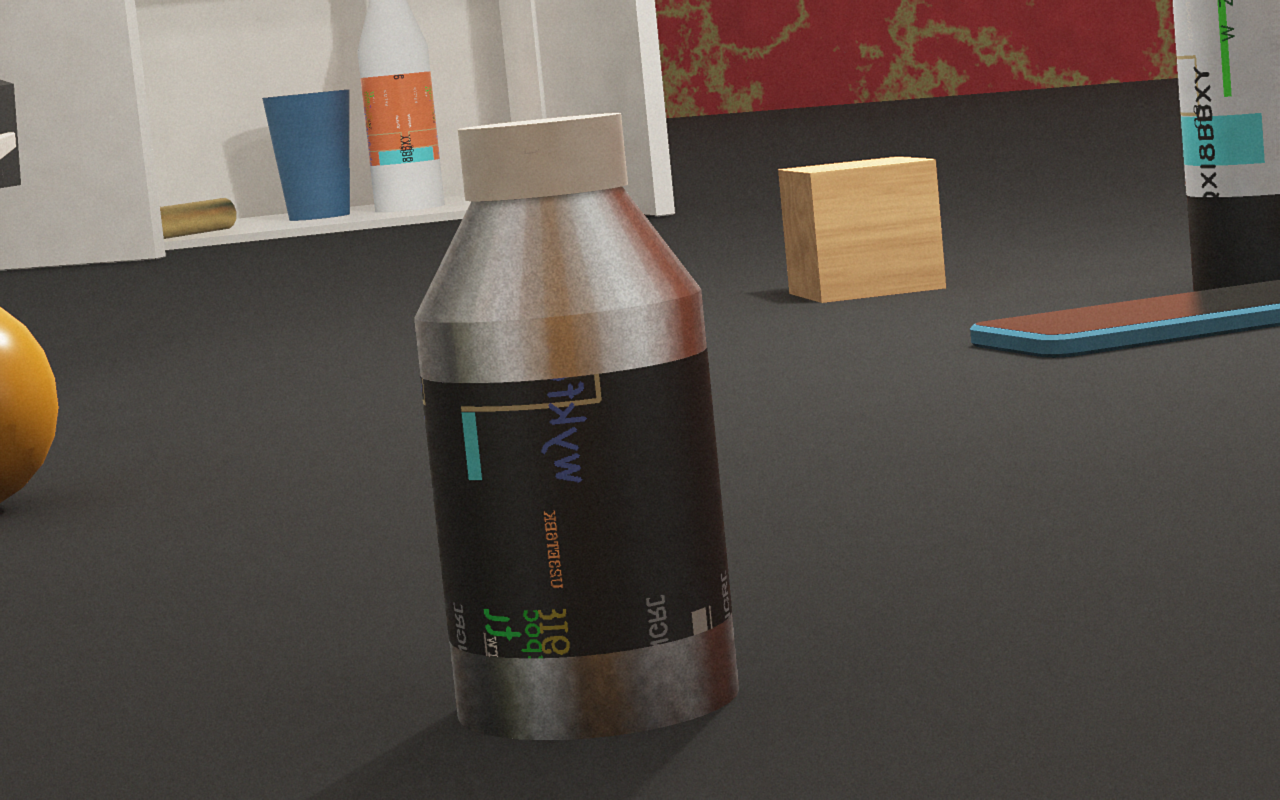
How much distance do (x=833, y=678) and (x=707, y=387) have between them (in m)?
0.061

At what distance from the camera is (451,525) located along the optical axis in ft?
1.555

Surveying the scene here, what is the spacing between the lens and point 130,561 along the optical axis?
2.271 ft

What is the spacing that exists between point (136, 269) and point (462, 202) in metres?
0.434

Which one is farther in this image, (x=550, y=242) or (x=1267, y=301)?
(x=1267, y=301)

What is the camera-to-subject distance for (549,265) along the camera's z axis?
46.1 cm

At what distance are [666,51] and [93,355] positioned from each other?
345.4 cm

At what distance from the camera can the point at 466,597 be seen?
473mm

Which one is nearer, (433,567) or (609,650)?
(609,650)

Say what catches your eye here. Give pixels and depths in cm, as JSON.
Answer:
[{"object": "bottle", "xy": [572, 448], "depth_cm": 45.9}]

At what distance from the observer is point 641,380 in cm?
46.2

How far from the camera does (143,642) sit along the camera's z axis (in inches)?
23.10

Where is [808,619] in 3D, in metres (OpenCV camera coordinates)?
(0.035, 0.046, 0.544)

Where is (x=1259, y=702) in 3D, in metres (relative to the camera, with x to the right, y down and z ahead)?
(0.106, 0.052, 0.447)

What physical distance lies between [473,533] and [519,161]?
6.7 cm

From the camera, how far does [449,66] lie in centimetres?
239.3

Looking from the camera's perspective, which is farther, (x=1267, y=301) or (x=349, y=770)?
(x=1267, y=301)

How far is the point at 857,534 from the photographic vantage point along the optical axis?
63.1 cm
